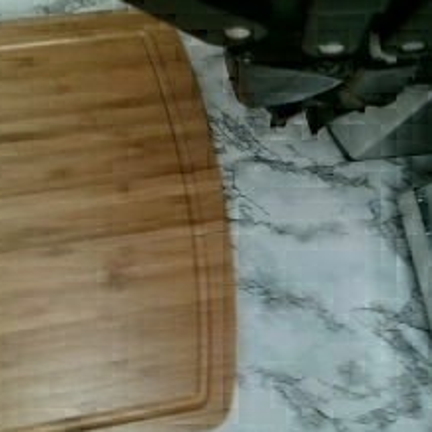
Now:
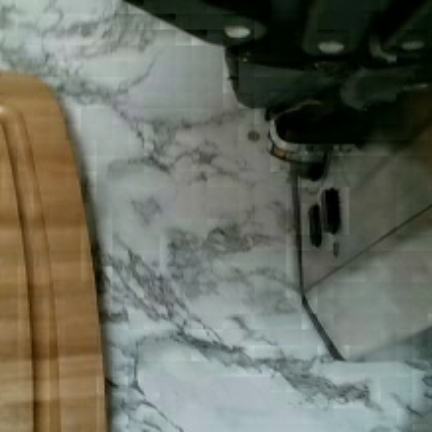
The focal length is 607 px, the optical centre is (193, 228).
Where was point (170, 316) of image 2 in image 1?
[250, 147]
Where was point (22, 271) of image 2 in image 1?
[168, 127]
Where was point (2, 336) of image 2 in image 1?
[164, 162]
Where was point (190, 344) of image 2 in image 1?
[262, 162]
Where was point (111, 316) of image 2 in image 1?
[216, 150]
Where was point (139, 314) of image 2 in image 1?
[231, 148]
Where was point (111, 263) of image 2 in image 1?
[212, 120]
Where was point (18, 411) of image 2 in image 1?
[178, 200]
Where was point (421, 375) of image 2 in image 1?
[399, 168]
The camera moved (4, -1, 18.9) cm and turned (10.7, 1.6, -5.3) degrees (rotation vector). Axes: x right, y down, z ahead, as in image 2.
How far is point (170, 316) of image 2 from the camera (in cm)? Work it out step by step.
Match in image 1: (250, 147)
Lens distortion: small
Corrected for the turn = (250, 147) rotated by (-10.7, -1.6, 5.3) degrees = (235, 266)
Shift in x = 235 − 170 = 65 px
Pixels from centre = 235 − 193 = 42 px
Depth = (focal length × move right − pixels from centre × move ahead) / shift = (607 × 4 − 42 × 18.9) / 65 = (2428 − 793.8) / 65 = 1634.2 / 65 = 25.1 cm
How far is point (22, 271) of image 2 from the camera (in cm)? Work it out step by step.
Match in image 1: (168, 127)
Lens distortion: small
Corrected for the turn = (168, 127) rotated by (-10.7, -1.6, 5.3) degrees = (156, 238)
Shift in x = 156 − 22 = 134 px
Pixels from centre = 156 − 193 = -37 px
Depth = (focal length × move right − pixels from centre × move ahead) / shift = (607 × 4 − (-37) × 18.9) / 134 = (2428 − (-699.3)) / 134 = 3127.3 / 134 = 23.3 cm
